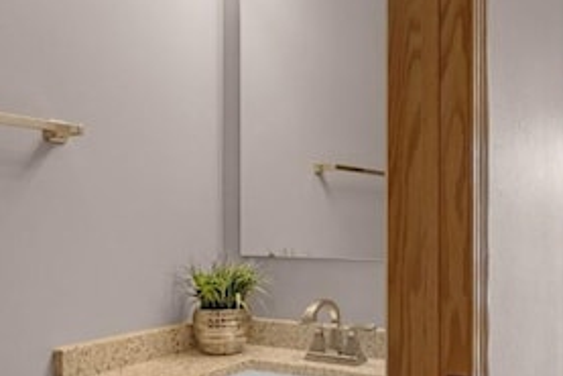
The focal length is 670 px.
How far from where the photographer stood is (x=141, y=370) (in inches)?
66.6

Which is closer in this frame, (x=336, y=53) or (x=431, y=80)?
(x=431, y=80)

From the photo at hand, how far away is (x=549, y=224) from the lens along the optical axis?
4.04ft

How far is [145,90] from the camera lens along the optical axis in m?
1.84

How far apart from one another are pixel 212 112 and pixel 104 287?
1.99 feet

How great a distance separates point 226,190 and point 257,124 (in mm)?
223

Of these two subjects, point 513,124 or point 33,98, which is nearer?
point 513,124

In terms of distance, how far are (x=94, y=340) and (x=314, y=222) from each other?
644 mm

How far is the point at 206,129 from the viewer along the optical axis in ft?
6.64

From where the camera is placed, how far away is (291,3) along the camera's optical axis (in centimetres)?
196

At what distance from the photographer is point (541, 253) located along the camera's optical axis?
1156mm

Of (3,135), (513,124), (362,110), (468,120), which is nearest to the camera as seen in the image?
(468,120)

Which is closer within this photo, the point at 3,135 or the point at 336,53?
the point at 3,135

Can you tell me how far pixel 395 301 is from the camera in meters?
0.86

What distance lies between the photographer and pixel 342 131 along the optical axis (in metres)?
1.86

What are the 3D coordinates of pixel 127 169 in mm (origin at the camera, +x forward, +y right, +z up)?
(1797, -383, 43)

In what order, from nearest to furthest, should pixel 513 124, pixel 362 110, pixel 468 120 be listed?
pixel 468 120 → pixel 513 124 → pixel 362 110

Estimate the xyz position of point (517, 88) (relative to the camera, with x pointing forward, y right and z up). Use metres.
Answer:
(1.02, 0.37, 0.16)

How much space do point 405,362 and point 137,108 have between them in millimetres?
1184

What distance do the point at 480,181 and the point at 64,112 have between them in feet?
3.71

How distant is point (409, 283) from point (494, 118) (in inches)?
10.2

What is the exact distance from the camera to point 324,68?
190 centimetres

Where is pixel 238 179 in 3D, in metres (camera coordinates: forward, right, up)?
(2.06, -0.12, 0.02)
